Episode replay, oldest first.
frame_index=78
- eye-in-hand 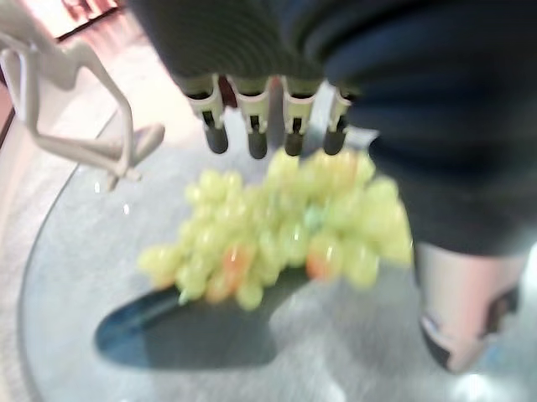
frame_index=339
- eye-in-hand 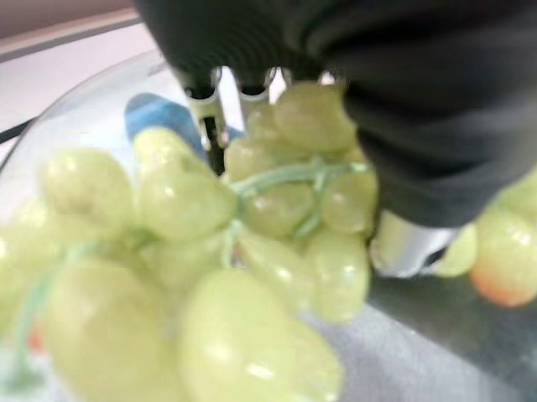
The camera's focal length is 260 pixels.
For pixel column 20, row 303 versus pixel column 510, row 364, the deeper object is pixel column 510, row 364.
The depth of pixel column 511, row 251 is 11.2 centimeters.
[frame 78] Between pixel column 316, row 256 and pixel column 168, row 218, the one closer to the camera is pixel column 316, row 256.
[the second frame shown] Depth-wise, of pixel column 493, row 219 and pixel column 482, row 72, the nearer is pixel column 482, row 72.
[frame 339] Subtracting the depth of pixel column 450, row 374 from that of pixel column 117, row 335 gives -4.9 centimeters.
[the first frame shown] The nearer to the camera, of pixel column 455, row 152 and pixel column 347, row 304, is pixel column 455, row 152.
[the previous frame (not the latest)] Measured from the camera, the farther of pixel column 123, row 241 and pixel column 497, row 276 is pixel column 123, row 241.
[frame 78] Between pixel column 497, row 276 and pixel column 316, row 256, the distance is 12.5 centimeters.
